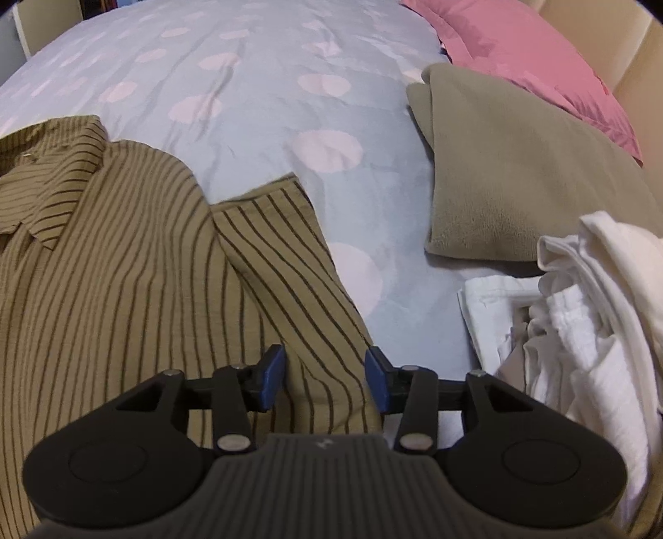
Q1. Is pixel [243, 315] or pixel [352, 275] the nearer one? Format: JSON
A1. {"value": "pixel [243, 315]"}

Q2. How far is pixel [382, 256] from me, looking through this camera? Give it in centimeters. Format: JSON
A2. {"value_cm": 24.4}

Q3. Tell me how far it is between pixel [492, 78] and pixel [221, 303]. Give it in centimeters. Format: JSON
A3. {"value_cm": 38.9}

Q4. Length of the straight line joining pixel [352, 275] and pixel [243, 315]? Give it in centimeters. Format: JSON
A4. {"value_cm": 8.7}

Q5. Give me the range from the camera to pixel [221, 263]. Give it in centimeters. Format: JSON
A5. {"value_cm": 20.5}

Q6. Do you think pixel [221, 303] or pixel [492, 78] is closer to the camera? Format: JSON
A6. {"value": "pixel [221, 303]"}

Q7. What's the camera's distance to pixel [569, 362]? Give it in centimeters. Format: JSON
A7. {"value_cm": 11.2}

